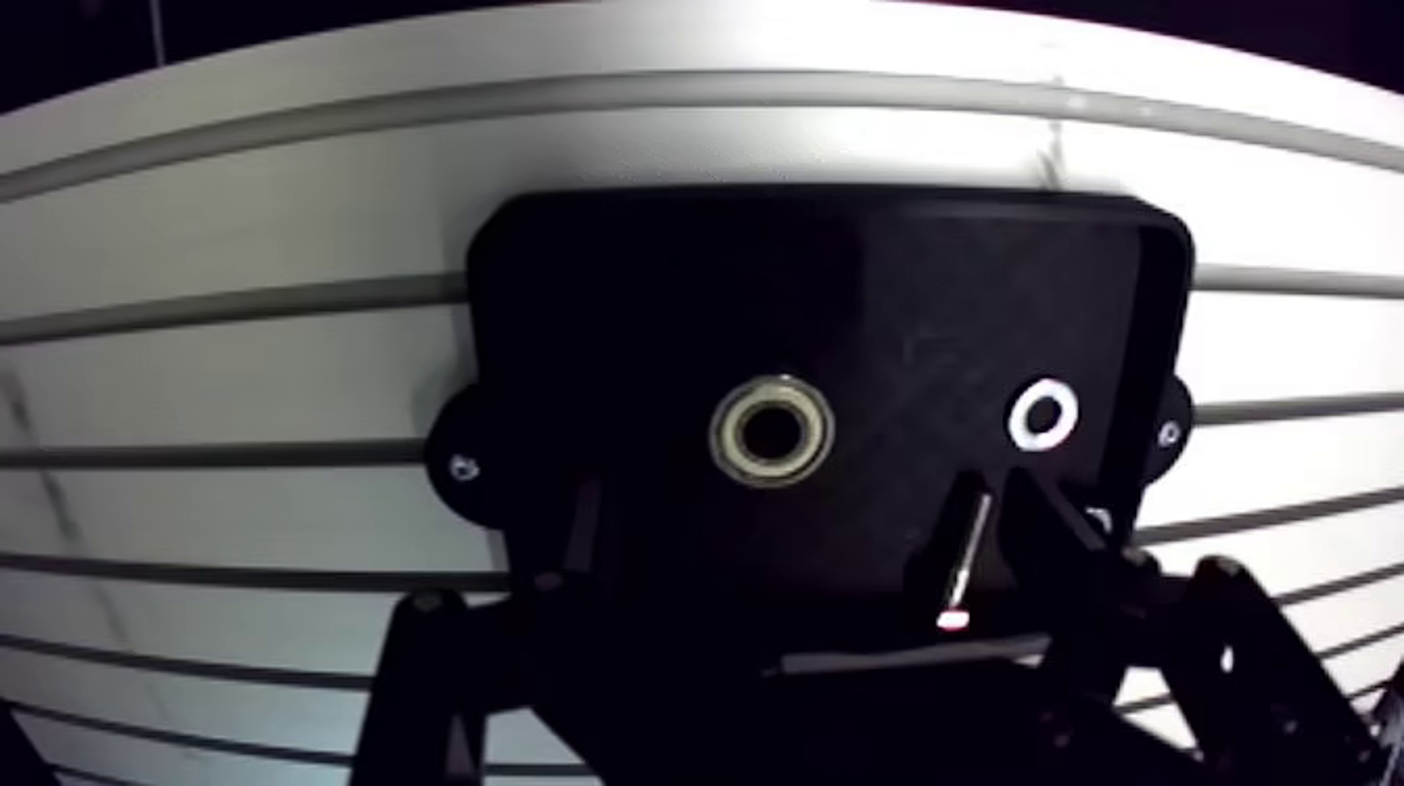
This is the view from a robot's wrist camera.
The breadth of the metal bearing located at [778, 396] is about 3.4 centimeters.
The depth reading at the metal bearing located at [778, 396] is 21.0 centimeters.
